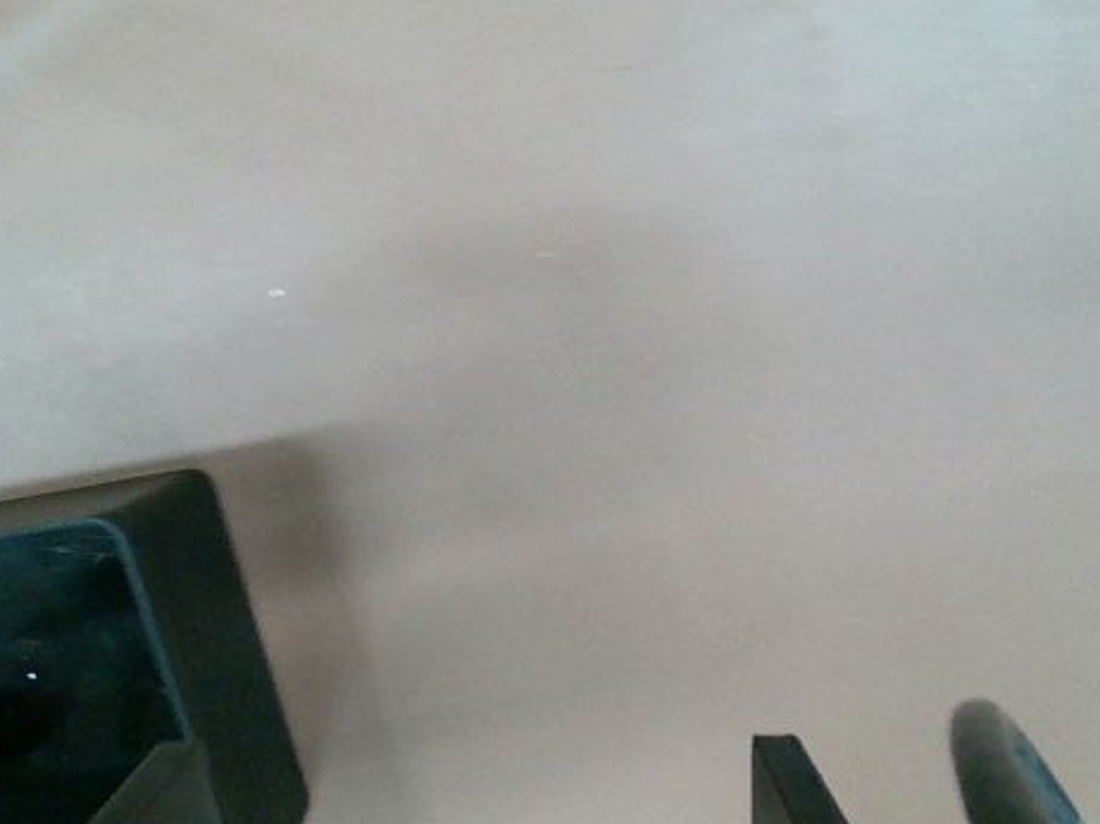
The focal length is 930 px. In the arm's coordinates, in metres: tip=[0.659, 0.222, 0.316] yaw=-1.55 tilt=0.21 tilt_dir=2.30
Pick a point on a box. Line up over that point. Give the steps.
Box: at (217, 675)
Going straight down, the gripper lands at: (613, 378)
Gap right in the image ~ -0.192 m
Gap up in the image ~ -0.140 m
Image right, in the arm's axes = (cos(yaw), sin(yaw)) = (cos(-1.55), sin(-1.55)) = (0.021, -1.000)
Image up, in the arm's axes = (-sin(yaw), cos(yaw)) = (1.000, 0.021)
Move = gap right * image right + gap up * image up = -0.192 * (0.021, -1.000) + (-0.140) * (1.000, 0.021) = (-0.144, 0.189) m
Goal = tip + move = (0.659, 0.222) + (-0.144, 0.189) = (0.515, 0.411) m
Distance to move = sqrt((-0.144)**2 + 0.189**2) = 0.238 m
Lined up already (within 0.02 m)? 0.238 >= 0.02, so no
